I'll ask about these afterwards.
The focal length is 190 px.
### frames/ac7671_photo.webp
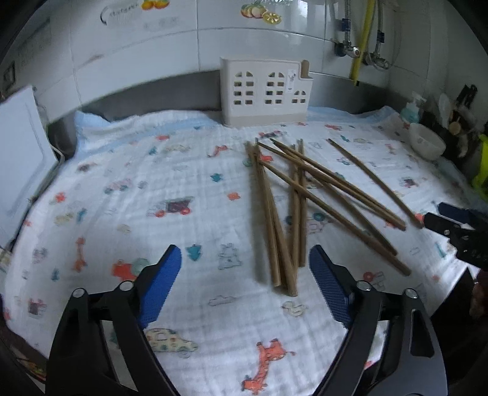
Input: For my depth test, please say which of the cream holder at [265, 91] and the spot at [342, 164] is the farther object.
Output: The cream holder at [265, 91]
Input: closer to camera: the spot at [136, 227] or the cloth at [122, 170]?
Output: The spot at [136, 227]
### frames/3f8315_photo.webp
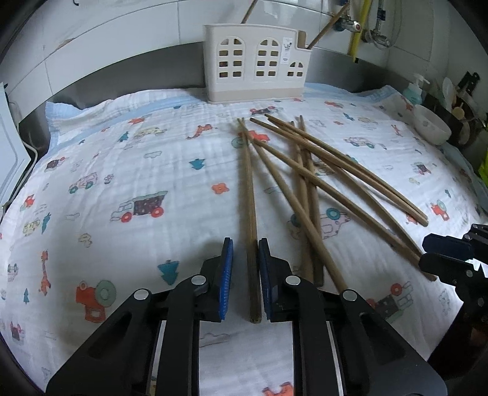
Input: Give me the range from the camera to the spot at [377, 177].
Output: 6.5 inches
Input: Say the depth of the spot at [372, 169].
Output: 7.4 inches
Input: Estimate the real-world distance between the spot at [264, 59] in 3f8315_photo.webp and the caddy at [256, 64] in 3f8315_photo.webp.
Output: 0.6 inches
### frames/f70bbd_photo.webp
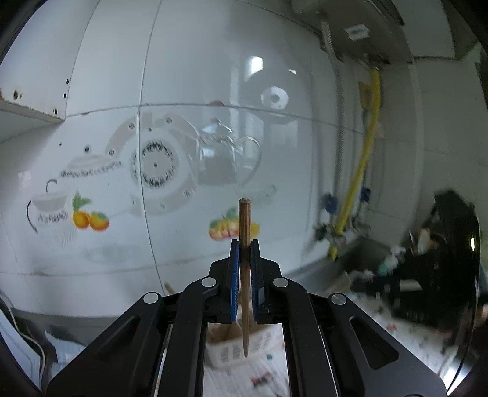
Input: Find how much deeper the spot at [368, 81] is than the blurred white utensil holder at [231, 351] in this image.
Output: 8.0 inches
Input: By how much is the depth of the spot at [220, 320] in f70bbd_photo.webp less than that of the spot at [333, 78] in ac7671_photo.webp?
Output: 13.3 inches
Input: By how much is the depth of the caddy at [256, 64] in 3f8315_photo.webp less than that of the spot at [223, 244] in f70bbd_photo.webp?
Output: 3.0 inches
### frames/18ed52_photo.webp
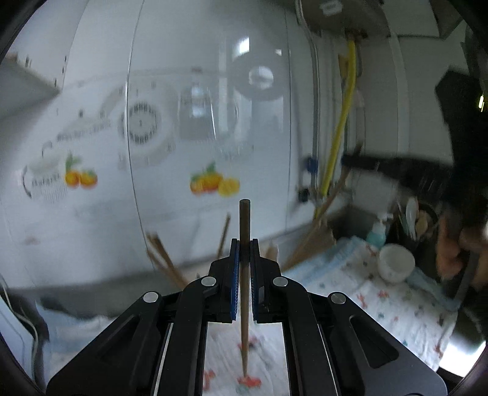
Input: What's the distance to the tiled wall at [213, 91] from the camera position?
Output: 11.4 inches
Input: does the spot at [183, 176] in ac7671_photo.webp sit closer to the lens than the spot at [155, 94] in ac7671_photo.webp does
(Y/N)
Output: Y
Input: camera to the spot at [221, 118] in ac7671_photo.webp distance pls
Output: 15.2 inches
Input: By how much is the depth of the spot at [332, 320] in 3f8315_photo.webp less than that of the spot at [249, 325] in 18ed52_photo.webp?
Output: 10.2 inches
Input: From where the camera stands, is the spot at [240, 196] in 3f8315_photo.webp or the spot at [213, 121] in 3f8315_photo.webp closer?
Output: The spot at [240, 196] in 3f8315_photo.webp
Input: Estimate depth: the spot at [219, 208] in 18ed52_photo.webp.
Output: 14.3 inches
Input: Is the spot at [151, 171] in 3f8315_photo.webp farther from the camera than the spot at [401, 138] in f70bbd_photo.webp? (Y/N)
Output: N
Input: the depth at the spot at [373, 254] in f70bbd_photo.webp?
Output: 21.1 inches
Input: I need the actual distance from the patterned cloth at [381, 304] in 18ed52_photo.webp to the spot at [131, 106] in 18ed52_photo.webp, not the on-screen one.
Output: 25.7 inches
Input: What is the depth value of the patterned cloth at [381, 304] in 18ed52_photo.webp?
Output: 12.2 inches
